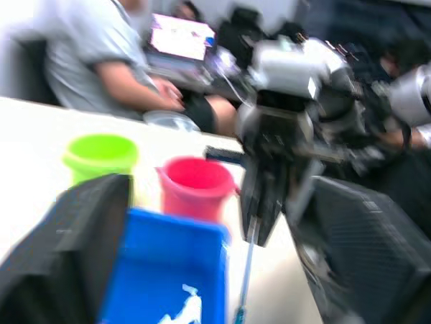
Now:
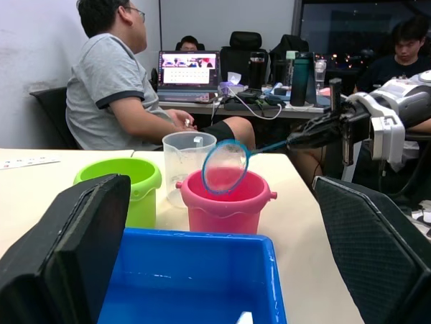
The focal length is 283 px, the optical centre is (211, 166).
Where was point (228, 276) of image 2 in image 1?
[187, 254]
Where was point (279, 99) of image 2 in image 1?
hidden
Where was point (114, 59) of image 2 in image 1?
[106, 19]
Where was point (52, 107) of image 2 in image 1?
[34, 57]
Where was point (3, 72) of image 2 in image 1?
out of view
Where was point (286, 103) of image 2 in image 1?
hidden
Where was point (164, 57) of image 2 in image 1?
[158, 20]
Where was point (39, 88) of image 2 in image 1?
[22, 34]
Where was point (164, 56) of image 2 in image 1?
[158, 19]
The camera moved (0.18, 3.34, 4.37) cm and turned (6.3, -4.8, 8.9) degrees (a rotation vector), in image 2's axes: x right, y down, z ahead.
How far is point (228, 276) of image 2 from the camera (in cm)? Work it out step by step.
In image 1: (187, 254)
Lens distortion: small
Corrected for the turn = (187, 254) rotated by (-6.3, 4.8, -8.9) degrees = (227, 290)
Shift in y = 290 - 276 = 14 px
Pixels from centre = 290 - 166 = 124 px
Depth = (focal length × move down - pixels from centre × move ahead) / shift = (283 × 3.34 - 124 × 4.37) / 14 = (945.22 - 541.88) / 14 = 403.34 / 14 = 28.8 cm
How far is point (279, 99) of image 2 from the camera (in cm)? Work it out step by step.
In image 1: hidden, so can't triangulate
Depth ≈ 133.3 cm
